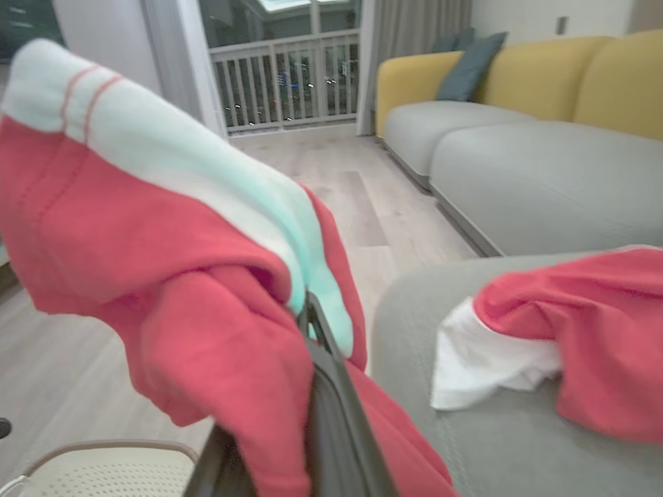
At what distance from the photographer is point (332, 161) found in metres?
2.920

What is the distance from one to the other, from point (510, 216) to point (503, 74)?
5.450 ft

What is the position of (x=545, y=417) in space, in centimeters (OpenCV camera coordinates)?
(17.6, 14.0, 30.1)

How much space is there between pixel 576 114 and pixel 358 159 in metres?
1.536

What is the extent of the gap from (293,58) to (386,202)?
2866 millimetres

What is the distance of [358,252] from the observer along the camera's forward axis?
1.398 metres

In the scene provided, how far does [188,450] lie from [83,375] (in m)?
0.576

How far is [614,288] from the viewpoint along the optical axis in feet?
0.982

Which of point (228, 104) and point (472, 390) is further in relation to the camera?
point (228, 104)

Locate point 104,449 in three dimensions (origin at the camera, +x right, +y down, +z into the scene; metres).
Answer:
(-0.365, 0.326, 0.509)

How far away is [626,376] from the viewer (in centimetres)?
25.9

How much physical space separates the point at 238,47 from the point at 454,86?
2471 mm

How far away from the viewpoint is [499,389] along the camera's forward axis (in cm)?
33.1

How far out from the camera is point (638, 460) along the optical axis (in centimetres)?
25.9

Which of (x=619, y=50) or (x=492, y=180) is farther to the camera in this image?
(x=619, y=50)

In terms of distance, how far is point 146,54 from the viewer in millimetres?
2997

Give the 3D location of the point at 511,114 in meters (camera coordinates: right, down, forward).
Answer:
(0.903, -0.675, 1.842)

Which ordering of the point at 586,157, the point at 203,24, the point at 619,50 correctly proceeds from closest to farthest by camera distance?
1. the point at 586,157
2. the point at 619,50
3. the point at 203,24

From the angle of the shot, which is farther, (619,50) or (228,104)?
(228,104)

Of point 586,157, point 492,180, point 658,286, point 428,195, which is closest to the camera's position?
point 658,286

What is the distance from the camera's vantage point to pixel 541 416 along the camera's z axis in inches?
11.93

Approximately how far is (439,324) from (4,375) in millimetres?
1183

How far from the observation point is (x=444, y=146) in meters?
1.587
